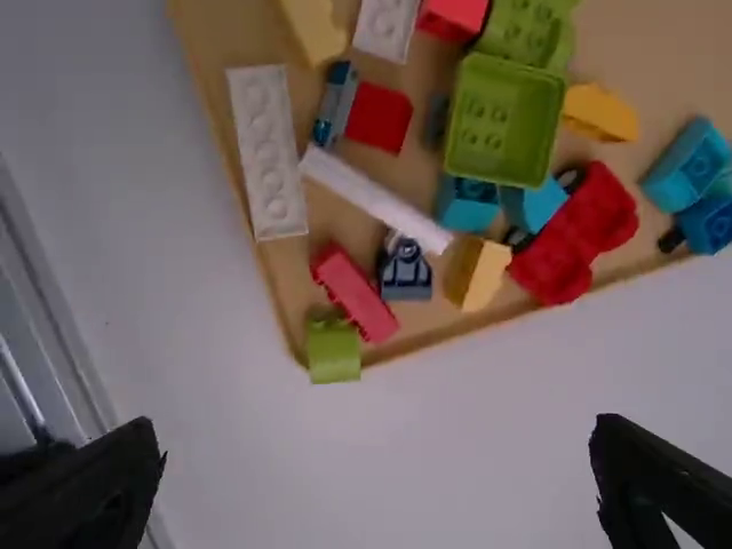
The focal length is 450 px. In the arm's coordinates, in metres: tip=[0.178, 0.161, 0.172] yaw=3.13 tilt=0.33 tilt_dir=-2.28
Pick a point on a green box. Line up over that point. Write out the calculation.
Green box: at (502, 142)
Spot straight below the gripper: (311, 275)
Error right in the image: about 0.112 m
Error up in the image: about 0.077 m
Image right, in the arm's axes = (cos(yaw), sin(yaw)) = (cos(3.13), sin(3.13)) = (-1.000, 0.012)
Image up, in the arm's axes = (-sin(yaw), cos(yaw)) = (-0.012, -1.000)
Move = error right * image right + error up * image up = 0.112 * (-1.000, 0.012) + 0.077 * (-0.012, -1.000) = (-0.113, -0.076) m
Target = tip + move = (0.178, 0.161) + (-0.113, -0.076) = (0.065, 0.085) m
Length of the move = sqrt((-0.113)^2 + (-0.076)^2) = 0.136 m
Lined up before moving (within 0.02 m)? 0.136 >= 0.02, so no
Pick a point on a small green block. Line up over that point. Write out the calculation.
Small green block: at (333, 351)
Spot straight below the gripper: (311, 275)
Error right in the image: about 0.012 m
Error up in the image: about -0.049 m
Image right, in the arm's axes = (cos(yaw), sin(yaw)) = (cos(3.13), sin(3.13)) = (-1.000, 0.012)
Image up, in the arm's axes = (-sin(yaw), cos(yaw)) = (-0.012, -1.000)
Move = error right * image right + error up * image up = 0.012 * (-1.000, 0.012) + (-0.049) * (-0.012, -1.000) = (-0.011, 0.049) m
Target = tip + move = (0.178, 0.161) + (-0.011, 0.049) = (0.167, 0.210) m
Length of the move = sqrt((-0.011)^2 + 0.049^2) = 0.050 m
Lined up before moving (within 0.02 m)? 0.050 >= 0.02, so no
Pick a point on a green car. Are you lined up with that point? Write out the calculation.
Green car: at (528, 28)
Spot straight below the gripper: (311, 275)
Error right in the image: about 0.127 m
Error up in the image: about 0.141 m
Image right, in the arm's axes = (cos(yaw), sin(yaw)) = (cos(3.13), sin(3.13)) = (-1.000, 0.012)
Image up, in the arm's axes = (-sin(yaw), cos(yaw)) = (-0.012, -1.000)
Move = error right * image right + error up * image up = 0.127 * (-1.000, 0.012) + 0.141 * (-0.012, -1.000) = (-0.129, -0.139) m
Target = tip + move = (0.178, 0.161) + (-0.129, -0.139) = (0.049, 0.022) m
Length of the move = sqrt((-0.129)^2 + (-0.139)^2) = 0.190 m
Lined up (within 0.02 m)? 0.190 >= 0.02, so no
